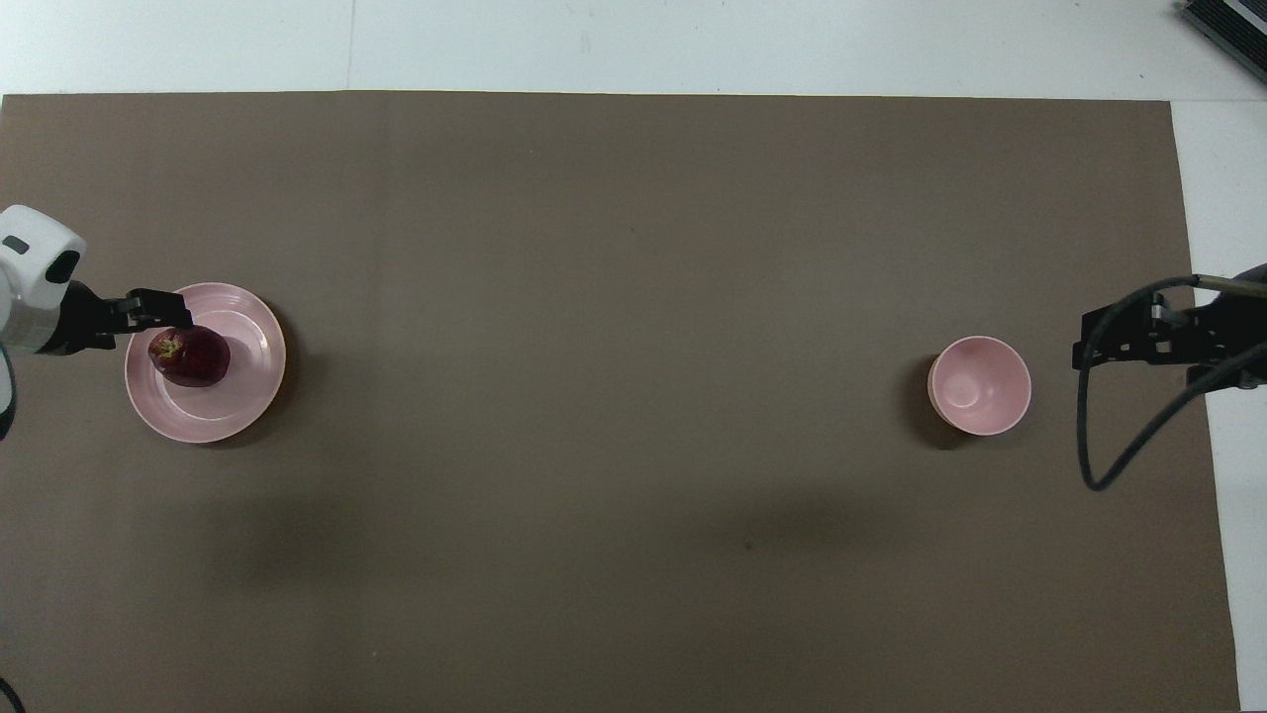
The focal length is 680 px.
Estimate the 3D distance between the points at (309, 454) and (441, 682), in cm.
32.5
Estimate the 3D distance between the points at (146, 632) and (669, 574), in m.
0.635
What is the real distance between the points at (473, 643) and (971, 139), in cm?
92.7
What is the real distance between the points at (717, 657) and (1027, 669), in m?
0.383
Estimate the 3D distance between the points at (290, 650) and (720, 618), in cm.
52.1
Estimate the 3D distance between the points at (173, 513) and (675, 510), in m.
0.622
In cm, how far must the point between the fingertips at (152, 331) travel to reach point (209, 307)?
9.6
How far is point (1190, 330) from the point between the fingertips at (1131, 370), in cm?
10.4
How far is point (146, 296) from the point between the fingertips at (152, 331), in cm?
11.9
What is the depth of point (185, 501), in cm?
84.3
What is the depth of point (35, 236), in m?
0.578
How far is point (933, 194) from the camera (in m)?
0.918
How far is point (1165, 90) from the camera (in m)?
0.940
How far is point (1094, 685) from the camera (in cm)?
83.1
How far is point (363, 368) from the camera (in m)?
0.869
